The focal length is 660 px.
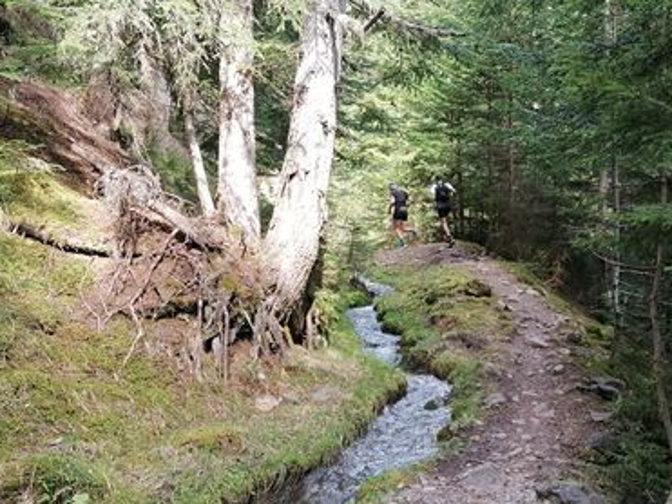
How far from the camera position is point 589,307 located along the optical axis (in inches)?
597

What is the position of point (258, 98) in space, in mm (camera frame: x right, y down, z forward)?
(-1580, -3202, 14356)

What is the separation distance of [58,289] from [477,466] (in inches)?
196

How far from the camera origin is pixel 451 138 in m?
17.7

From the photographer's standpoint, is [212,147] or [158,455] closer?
[158,455]

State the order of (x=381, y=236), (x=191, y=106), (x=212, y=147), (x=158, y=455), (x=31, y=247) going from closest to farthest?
(x=158, y=455) → (x=31, y=247) → (x=191, y=106) → (x=212, y=147) → (x=381, y=236)

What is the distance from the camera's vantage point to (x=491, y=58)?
46.1 ft

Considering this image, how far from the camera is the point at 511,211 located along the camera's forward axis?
1734cm

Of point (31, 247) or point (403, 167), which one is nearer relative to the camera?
point (31, 247)

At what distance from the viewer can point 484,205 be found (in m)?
18.6

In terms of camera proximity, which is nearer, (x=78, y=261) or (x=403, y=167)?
(x=78, y=261)

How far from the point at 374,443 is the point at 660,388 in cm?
372

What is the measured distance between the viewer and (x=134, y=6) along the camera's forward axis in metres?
8.30

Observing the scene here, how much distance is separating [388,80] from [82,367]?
6700 mm

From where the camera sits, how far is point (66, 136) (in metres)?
10.6

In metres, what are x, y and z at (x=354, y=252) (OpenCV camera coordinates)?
(0.45, 0.03, 15.26)

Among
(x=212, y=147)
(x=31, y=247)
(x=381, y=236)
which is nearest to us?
(x=31, y=247)

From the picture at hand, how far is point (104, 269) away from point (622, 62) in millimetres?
6104

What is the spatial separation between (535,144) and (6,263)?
7.07 m

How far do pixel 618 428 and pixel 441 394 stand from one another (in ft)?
9.70

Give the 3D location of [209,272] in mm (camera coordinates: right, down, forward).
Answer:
(-1570, 269, 8679)

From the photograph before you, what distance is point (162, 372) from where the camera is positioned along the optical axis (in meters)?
7.74

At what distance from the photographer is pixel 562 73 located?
6996 millimetres
